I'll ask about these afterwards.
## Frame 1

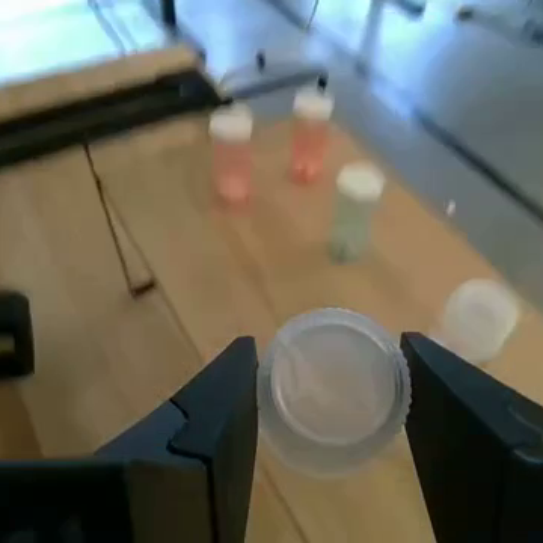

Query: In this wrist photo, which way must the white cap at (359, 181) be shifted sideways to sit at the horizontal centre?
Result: left
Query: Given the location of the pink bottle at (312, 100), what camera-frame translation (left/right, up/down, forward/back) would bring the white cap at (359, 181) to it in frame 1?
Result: left 2.4 cm, up 6.3 cm, forward 4.6 cm
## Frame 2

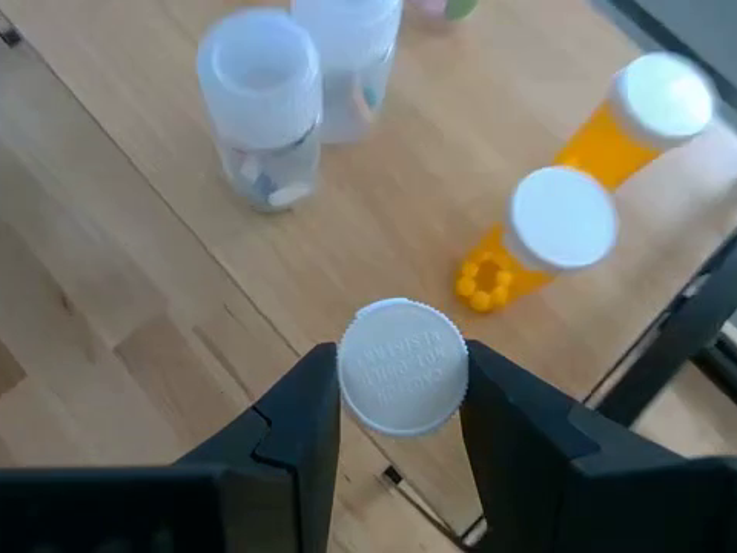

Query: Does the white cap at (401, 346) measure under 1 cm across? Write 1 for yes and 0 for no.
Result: 0
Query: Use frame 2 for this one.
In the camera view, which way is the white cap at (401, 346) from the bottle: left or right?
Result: left
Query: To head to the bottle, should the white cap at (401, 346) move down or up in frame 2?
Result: up
